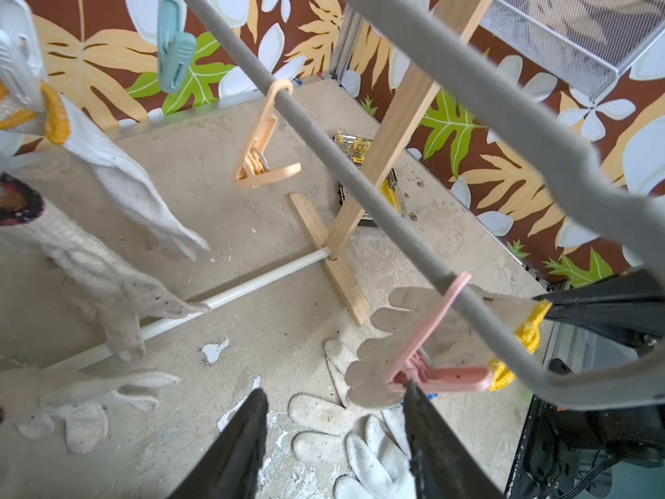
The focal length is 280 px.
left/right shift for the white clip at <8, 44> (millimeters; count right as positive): -168
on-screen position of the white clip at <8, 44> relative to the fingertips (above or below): above
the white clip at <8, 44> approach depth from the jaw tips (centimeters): 10.7
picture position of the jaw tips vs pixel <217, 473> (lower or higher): higher
